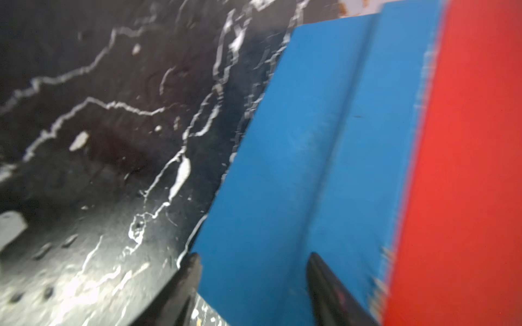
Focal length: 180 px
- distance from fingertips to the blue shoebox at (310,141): 3.2 inches
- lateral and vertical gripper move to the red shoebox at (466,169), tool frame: right by 3.9 inches and up by 1.8 inches
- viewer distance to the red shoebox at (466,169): 3.4 inches
